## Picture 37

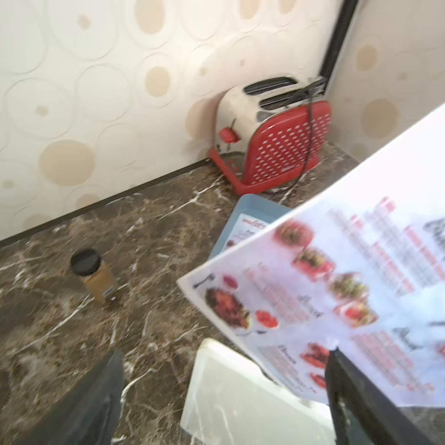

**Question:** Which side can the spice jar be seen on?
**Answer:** left

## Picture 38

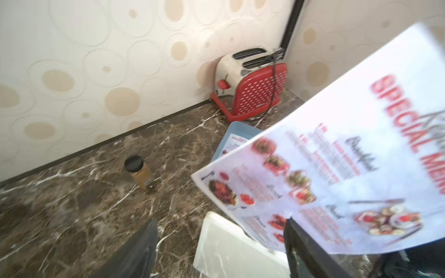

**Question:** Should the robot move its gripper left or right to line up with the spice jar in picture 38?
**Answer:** left

